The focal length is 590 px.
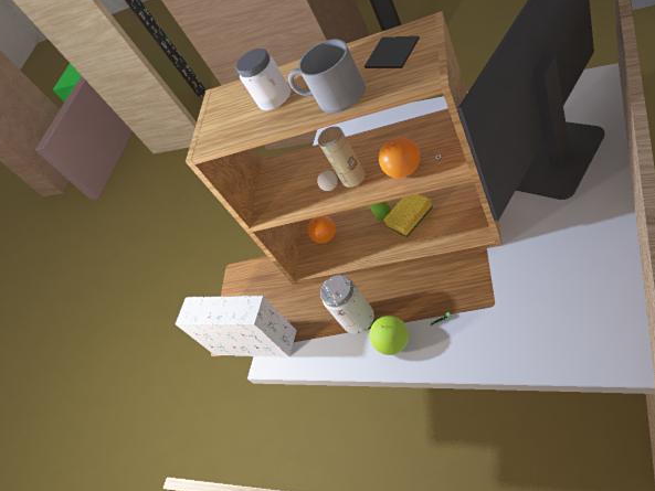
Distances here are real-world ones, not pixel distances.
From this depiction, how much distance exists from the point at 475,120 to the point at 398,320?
1.412ft

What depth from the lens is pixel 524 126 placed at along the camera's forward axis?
1.18 metres

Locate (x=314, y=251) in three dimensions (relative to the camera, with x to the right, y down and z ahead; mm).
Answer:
(-33, 14, 1485)

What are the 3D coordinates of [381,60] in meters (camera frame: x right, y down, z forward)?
(0.097, -0.333, 1.055)

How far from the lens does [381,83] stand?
1024 mm

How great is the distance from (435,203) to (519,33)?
1.495ft

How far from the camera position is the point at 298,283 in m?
1.46

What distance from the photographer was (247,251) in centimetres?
253.6

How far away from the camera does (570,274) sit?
46.30 inches

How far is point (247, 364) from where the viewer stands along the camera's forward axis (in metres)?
2.18

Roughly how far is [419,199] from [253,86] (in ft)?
1.69

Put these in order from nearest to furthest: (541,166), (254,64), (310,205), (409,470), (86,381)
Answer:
(254,64) → (310,205) → (541,166) → (409,470) → (86,381)

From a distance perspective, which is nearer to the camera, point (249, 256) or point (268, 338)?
point (268, 338)

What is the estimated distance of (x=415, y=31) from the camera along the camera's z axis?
1.07m

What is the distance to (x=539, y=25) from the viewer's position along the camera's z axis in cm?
112.0

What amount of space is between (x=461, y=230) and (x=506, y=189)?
16.9cm

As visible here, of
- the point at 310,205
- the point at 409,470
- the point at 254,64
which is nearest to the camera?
the point at 254,64

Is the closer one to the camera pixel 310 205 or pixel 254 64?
pixel 254 64

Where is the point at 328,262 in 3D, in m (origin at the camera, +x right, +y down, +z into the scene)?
(0.003, 0.041, 1.444)

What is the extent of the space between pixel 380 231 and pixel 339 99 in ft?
1.61

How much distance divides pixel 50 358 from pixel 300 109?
6.992 ft

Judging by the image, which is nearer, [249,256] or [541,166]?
[541,166]

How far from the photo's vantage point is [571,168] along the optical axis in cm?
131.0
